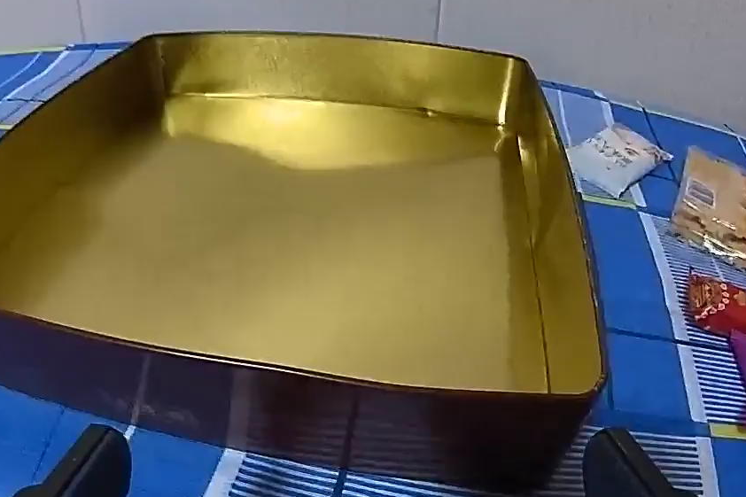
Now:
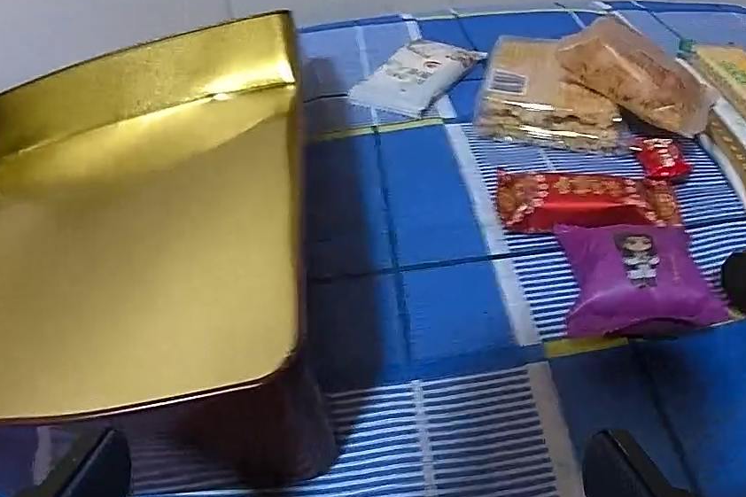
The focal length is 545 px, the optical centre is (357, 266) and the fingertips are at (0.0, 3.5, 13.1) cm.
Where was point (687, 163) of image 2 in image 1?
out of view
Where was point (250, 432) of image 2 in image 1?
[508, 438]
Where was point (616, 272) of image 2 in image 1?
out of view
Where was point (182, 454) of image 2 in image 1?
[423, 442]
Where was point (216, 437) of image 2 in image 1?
[465, 434]
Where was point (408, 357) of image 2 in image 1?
[610, 406]
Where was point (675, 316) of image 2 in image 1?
out of view
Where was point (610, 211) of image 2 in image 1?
out of view
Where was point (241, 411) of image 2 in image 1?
[509, 417]
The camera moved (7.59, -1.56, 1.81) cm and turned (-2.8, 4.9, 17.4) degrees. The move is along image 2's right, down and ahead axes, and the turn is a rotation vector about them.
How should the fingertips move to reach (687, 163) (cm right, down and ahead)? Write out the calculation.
Same point in image 1: out of view, so can't triangulate
Depth by eye: about 21.7 cm
Right of the camera: about 15.4 cm
Down from the camera: about -4.8 cm
Offset = (right, down, depth) - fingertips = (15.4, -4.8, 21.7) - (0.0, 3.5, 13.1) = (15.4, -8.3, 8.6) cm
Would the fingertips close on that exact spot? no
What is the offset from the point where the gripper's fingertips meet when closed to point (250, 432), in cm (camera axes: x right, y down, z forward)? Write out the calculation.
Same point in image 1: (508, 438)
Lens distortion: too large to triangulate
Depth by eye: about 13.6 cm
Right of the camera: about -2.8 cm
Down from the camera: about 4.4 cm
Offset = (right, down, depth) - fingertips = (-2.8, 4.4, 13.6) - (0.0, 3.5, 13.1) = (-2.8, 0.9, 0.5) cm
Would the fingertips close on that exact spot? maybe
